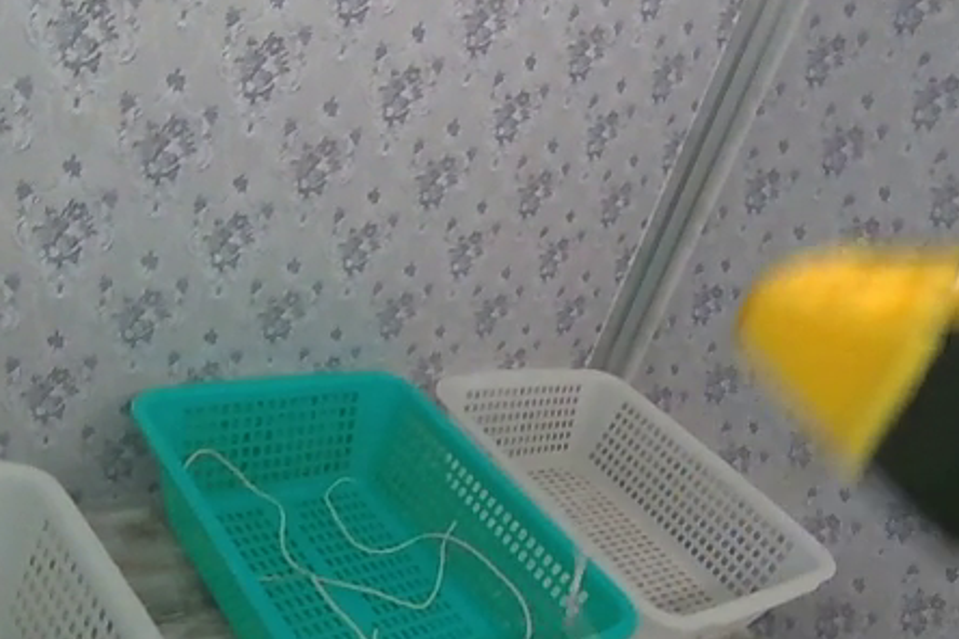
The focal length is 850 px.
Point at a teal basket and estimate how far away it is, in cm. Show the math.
Location: (294, 430)
Endpoints: (224, 612), (486, 456)
Size in the image = √((486 - 224)² + (612 - 456)²) = 305 px
Physical size ≈ 24.9 cm
Depth = focal length × physical size / size in the image = 850 × 24.9 / 305 = 69.4 cm
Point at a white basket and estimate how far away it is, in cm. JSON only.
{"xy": [703, 553], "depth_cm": 86.5}
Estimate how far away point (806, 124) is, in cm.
81.2
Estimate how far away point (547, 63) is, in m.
0.718
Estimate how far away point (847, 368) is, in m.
0.170
